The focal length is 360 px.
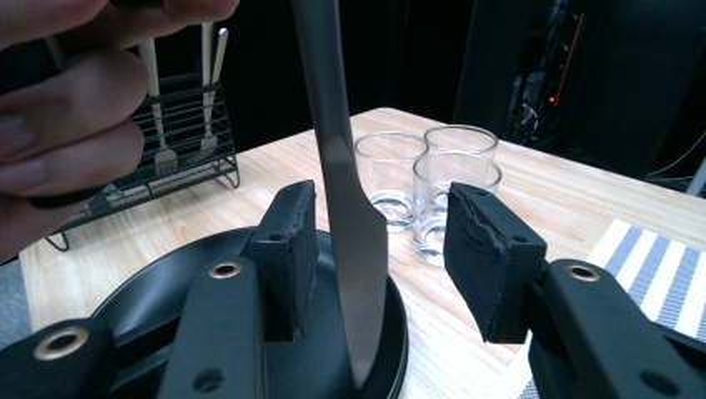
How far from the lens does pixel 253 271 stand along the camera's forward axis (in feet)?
0.232

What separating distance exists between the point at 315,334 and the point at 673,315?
272mm

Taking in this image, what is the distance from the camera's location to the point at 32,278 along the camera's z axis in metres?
0.328

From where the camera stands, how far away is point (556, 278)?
66 mm

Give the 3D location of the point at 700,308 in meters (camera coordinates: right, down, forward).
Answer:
(0.271, 0.085, 0.280)

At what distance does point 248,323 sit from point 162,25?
0.103 meters

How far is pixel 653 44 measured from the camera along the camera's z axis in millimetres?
1321

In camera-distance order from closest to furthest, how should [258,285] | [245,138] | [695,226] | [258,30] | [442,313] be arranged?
[258,285]
[442,313]
[695,226]
[258,30]
[245,138]

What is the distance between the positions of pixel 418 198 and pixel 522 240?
23.8 cm

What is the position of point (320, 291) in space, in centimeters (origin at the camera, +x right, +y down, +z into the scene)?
(-2.5, 7.2, 28.2)

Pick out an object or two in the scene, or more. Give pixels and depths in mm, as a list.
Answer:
- silver knife (345, 225): 127 mm
- mat (658, 268): 317 mm
- black plate (152, 291): 272 mm
- pale wood table (551, 195): 428 mm

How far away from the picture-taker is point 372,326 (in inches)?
6.04

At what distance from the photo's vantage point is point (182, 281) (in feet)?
0.940

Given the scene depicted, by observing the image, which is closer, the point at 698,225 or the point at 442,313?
the point at 442,313

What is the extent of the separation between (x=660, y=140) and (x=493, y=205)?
1645 millimetres

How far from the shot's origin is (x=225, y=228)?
1.273ft

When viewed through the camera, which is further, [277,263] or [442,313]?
[442,313]

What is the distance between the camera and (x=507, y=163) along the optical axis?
0.502 meters
